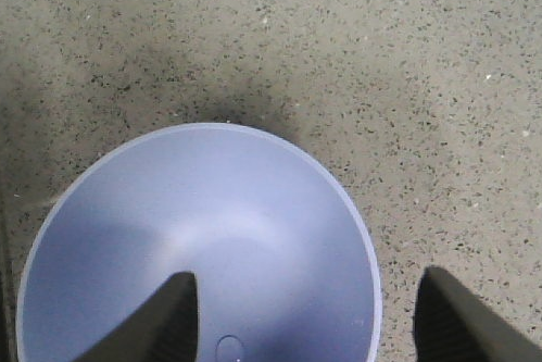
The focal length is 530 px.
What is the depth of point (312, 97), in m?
0.32
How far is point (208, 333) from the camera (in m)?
0.28
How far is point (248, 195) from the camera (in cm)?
28.3
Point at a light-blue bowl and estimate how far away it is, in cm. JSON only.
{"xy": [180, 240], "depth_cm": 28.9}
